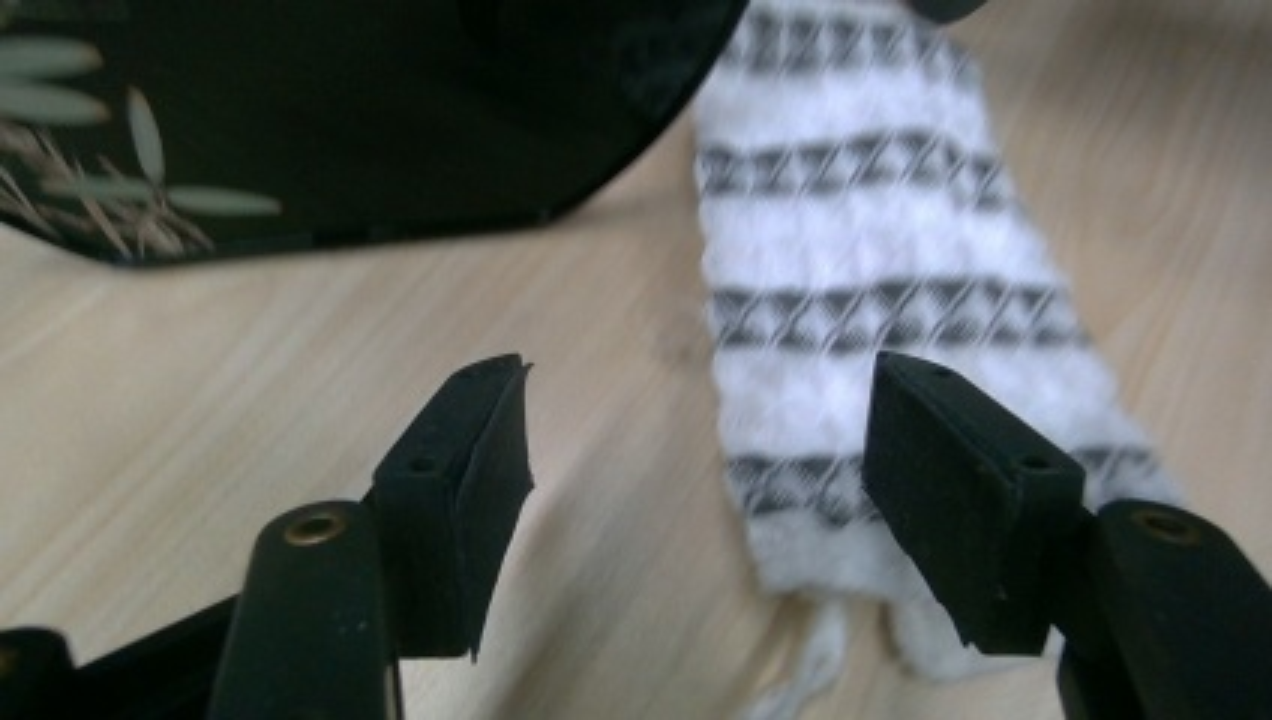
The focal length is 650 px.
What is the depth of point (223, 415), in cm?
13.4
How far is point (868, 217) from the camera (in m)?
0.158
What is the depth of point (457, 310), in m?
0.149
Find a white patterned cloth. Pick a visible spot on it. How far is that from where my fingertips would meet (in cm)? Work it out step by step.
Where the fingertips would meet: at (691, 403), depth: about 11.4 cm
White patterned cloth: at (877, 247), depth: about 15.5 cm
Forward = object depth - fingertip depth = 15.5 - 11.4 = 4.1 cm
Right of the fingertips: about 4.8 cm
Down from the fingertips: about -3.4 cm
Straight-line distance = sqrt(forward^2 + right^2 + down^2) = sqrt(4.1^2 + 4.8^2 + (-3.4)^2) = 7.2 cm
